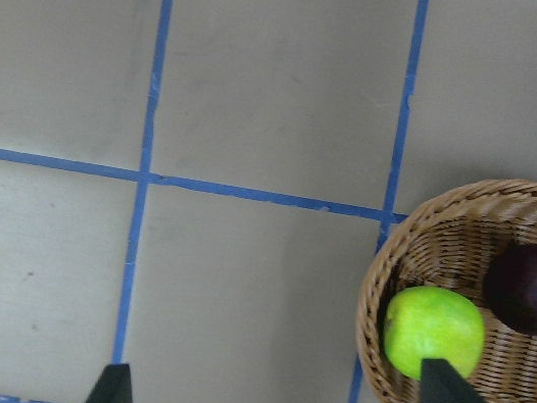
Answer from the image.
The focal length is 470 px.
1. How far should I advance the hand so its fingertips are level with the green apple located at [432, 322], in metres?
0.224 metres
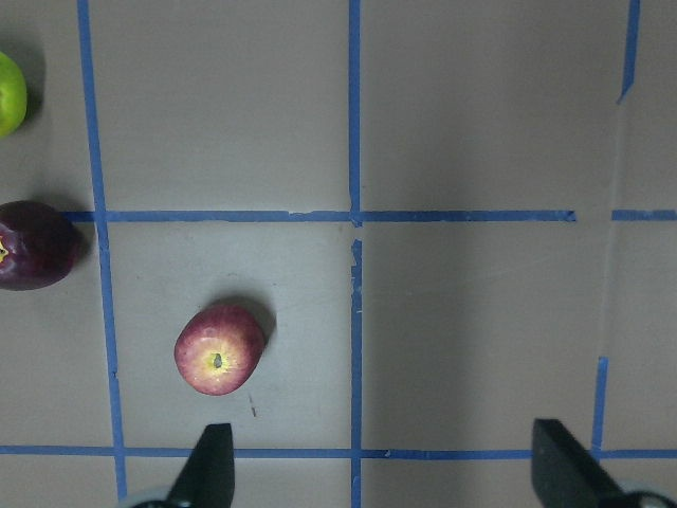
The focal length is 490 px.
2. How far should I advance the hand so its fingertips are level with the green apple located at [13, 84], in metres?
0.263 metres
